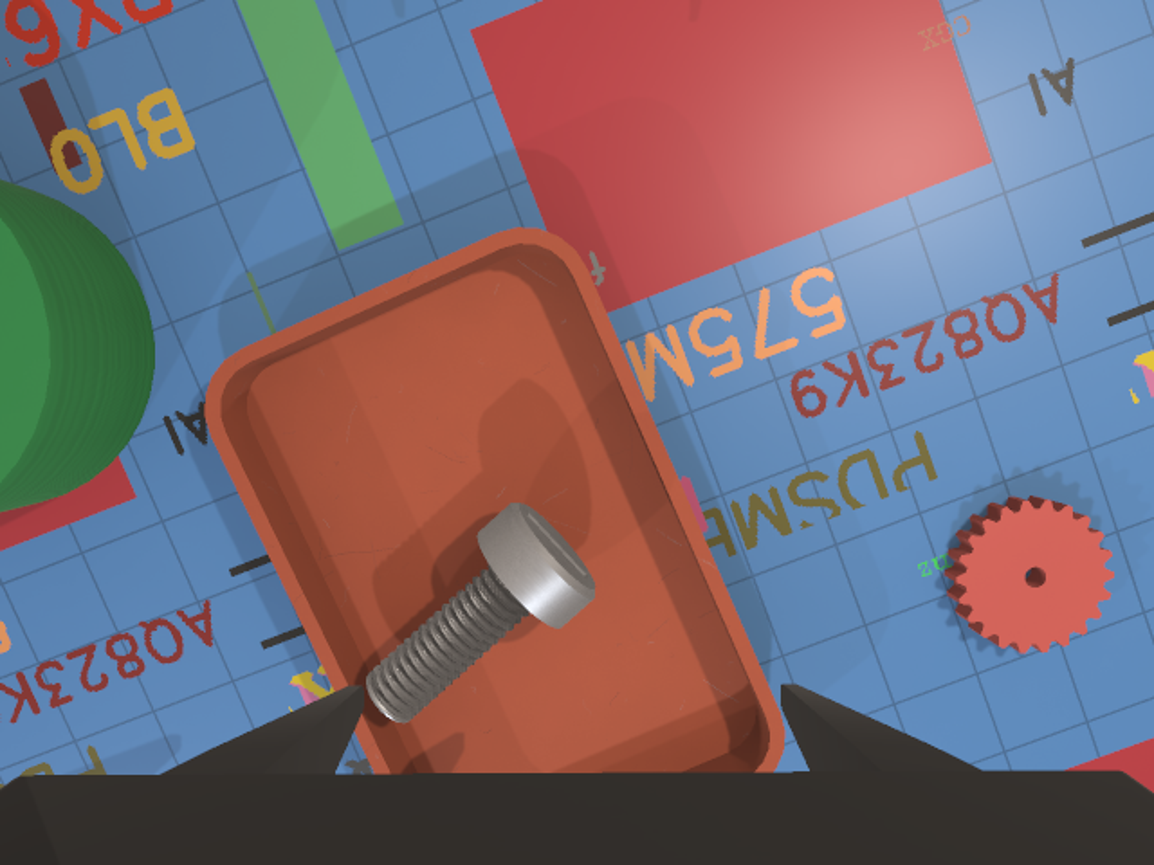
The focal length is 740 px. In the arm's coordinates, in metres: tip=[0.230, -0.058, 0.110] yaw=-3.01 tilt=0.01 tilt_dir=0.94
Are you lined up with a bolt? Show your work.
Bolt: at (485, 610)
Spot straight below the gripper: (576, 542)
Gap right in the image: about -0.026 m
Gap up in the image: about -0.014 m
Image right, in the arm's axes = (cos(yaw), sin(yaw)) = (cos(-3.01), sin(-3.01)) = (-0.991, -0.131)
Image up, in the arm's axes = (-sin(yaw), cos(yaw)) = (0.131, -0.991)
Move = gap right * image right + gap up * image up = -0.026 * (-0.991, -0.131) + (-0.014) * (0.131, -0.991) = (0.024, 0.017) m
Goal = tip + move = (0.230, -0.058) + (0.024, 0.017) = (0.254, -0.041) m
Distance to move = sqrt(0.024^2 + 0.017^2) = 0.029 m
Lined up (within 0.02 m)? 0.029 >= 0.02, so no
